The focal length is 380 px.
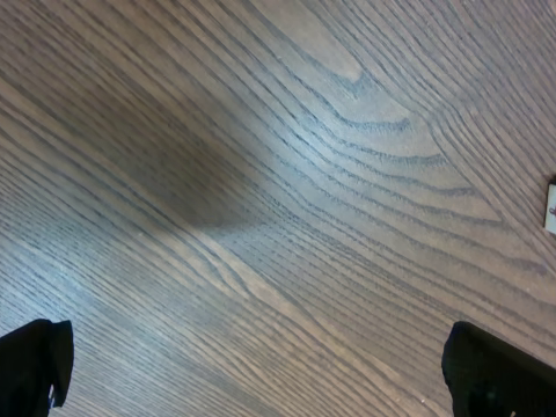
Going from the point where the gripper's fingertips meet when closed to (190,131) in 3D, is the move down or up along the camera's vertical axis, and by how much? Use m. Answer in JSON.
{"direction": "up", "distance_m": 0.074}

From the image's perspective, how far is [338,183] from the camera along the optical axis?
21.8 centimetres

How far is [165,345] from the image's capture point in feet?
0.747

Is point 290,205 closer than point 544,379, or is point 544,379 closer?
point 544,379

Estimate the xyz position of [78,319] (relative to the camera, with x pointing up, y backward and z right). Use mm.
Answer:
(-65, -211, -118)

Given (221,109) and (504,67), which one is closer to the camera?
(221,109)

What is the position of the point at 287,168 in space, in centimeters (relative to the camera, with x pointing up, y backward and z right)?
(2.2, -20.9, 0.5)

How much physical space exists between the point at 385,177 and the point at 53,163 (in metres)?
0.181

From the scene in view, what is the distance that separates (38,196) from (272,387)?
0.617 ft

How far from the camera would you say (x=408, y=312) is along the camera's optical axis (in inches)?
10.02

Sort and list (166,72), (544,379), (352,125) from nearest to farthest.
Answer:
(544,379), (166,72), (352,125)

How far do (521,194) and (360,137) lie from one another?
0.369 ft

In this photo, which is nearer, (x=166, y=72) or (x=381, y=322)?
(x=166, y=72)

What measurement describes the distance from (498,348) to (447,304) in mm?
194

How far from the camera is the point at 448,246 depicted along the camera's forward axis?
245 mm

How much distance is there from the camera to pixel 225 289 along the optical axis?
22.4 cm

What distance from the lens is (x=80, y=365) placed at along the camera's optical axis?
22.1 cm

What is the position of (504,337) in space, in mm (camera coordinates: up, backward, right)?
(-90, -277, 158)

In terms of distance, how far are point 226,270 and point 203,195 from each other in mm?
48

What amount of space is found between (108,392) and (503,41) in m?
0.310

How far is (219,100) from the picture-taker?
0.191 meters

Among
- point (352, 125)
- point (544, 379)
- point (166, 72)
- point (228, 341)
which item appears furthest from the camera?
point (228, 341)

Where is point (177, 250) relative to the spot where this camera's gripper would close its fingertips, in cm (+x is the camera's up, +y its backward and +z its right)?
(1.0, -11.6, -4.7)

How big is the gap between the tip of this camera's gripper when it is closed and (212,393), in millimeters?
178

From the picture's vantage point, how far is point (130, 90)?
7.14 inches

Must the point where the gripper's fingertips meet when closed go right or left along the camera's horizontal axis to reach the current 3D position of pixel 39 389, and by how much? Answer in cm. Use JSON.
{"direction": "left", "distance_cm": 4.7}

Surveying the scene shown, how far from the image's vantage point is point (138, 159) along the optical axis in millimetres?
192
